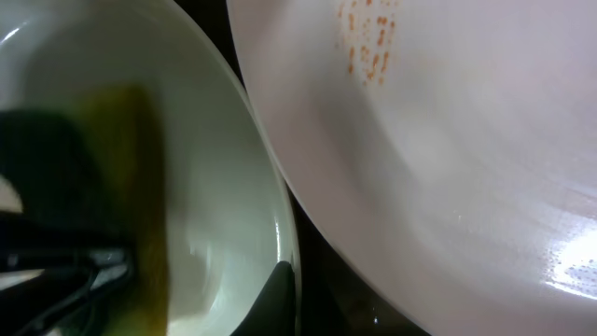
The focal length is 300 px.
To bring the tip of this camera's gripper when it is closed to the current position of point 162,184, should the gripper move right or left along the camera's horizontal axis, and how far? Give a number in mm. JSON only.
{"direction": "left", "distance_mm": 51}

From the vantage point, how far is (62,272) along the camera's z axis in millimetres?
97

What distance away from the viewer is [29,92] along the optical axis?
129 millimetres

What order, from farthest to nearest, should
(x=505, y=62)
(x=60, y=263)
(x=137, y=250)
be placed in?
(x=137, y=250) → (x=60, y=263) → (x=505, y=62)

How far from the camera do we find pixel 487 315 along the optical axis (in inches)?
3.25

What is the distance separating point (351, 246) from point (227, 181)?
0.157ft

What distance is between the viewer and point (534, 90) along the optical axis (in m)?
0.074

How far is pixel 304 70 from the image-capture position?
88 mm

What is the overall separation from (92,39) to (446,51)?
12.3 cm

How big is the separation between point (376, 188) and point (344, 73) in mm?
34

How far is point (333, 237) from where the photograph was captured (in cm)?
9.3

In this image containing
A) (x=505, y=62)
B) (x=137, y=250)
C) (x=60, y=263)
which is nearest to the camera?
(x=505, y=62)

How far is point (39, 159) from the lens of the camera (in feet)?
0.426

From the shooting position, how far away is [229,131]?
0.335ft

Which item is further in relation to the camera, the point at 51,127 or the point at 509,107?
the point at 51,127

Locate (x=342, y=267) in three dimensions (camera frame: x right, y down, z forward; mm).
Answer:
(15, 32, 95)

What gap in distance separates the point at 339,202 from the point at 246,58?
0.168 feet

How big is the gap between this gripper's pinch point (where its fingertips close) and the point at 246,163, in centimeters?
4.0

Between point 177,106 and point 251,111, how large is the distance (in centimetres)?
3.0

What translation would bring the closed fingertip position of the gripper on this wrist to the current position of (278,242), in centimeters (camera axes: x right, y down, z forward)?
(-0.6, -0.9, 1.0)

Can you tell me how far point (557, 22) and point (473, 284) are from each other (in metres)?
0.068

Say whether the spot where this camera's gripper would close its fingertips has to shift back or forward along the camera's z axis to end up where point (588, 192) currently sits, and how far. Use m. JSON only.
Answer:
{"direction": "back", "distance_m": 0.020}

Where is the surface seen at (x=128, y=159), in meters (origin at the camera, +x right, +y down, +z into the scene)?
(-0.066, -0.003, 0.119)

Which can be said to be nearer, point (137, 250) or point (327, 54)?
point (327, 54)

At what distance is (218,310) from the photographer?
4.62 inches

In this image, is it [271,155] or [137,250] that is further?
[137,250]

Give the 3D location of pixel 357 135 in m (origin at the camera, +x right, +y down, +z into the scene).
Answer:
(0.018, -0.009, 0.087)
